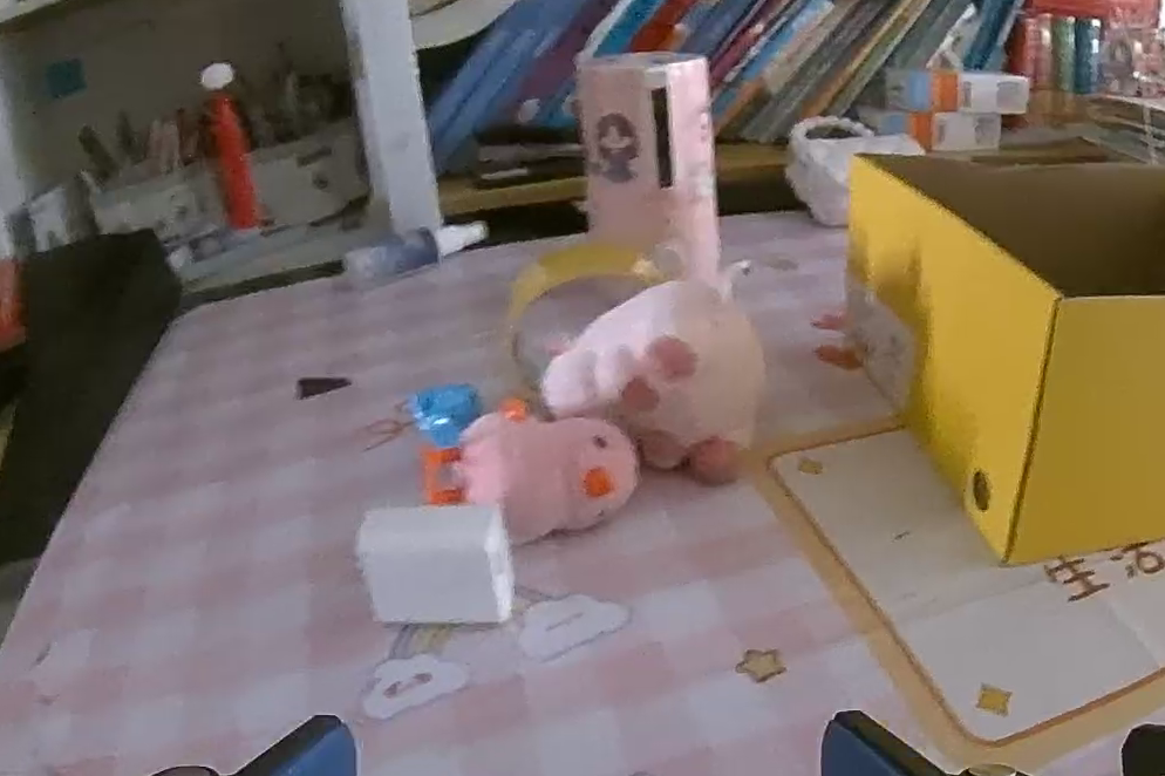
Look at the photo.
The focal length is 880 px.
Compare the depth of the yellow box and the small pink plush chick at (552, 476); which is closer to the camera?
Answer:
yellow box
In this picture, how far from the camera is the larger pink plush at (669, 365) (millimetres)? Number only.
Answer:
356
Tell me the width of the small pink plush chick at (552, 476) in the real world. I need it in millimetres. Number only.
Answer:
47
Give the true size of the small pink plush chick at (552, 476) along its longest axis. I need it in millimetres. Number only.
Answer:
72
